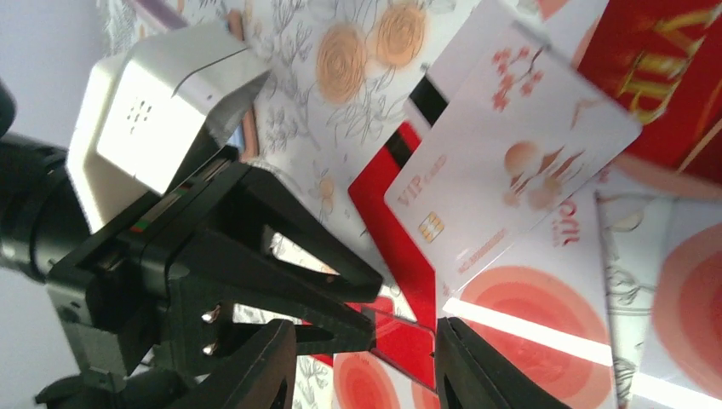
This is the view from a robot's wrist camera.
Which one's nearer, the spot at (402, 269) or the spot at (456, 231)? The spot at (456, 231).
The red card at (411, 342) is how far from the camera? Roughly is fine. 171 mm.
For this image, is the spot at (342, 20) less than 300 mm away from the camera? Yes.
